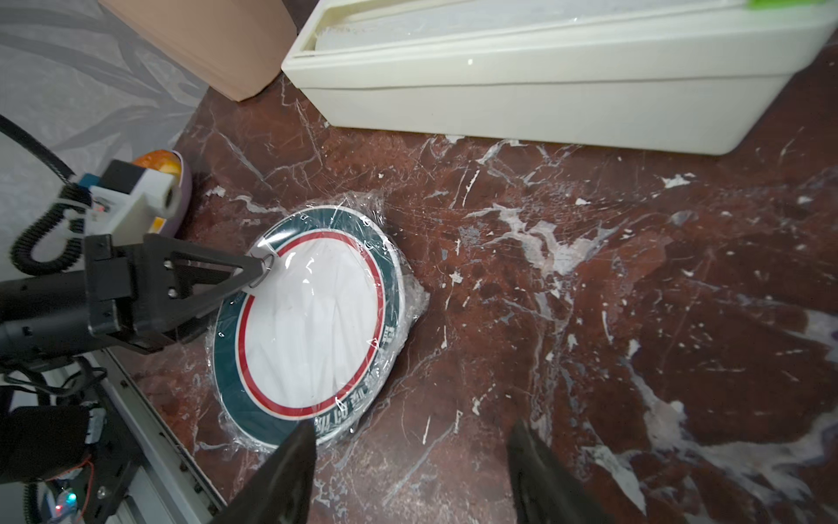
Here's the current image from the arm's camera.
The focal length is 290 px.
Centering the tool tip on the plastic wrap at (307,339) calls for a sideways translation of 8.7 cm left.
The picture puts the plastic wrap at (307,339) at a depth of 24.5 cm.
